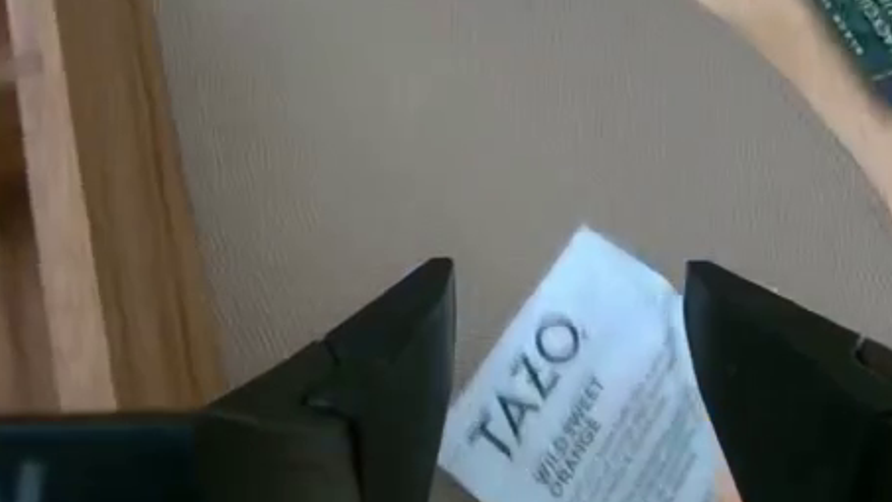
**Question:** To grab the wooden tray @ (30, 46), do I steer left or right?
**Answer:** left

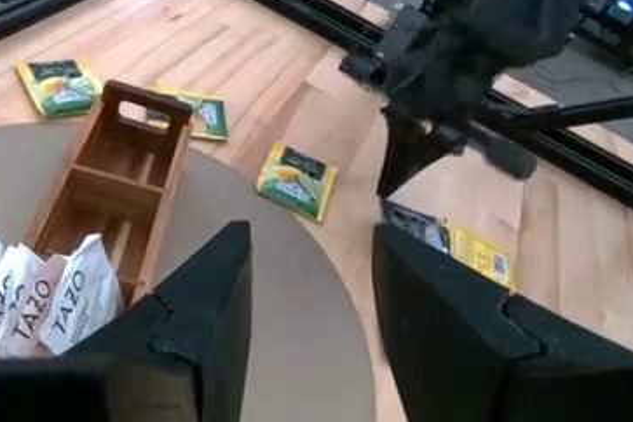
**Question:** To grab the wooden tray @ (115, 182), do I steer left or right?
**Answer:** left

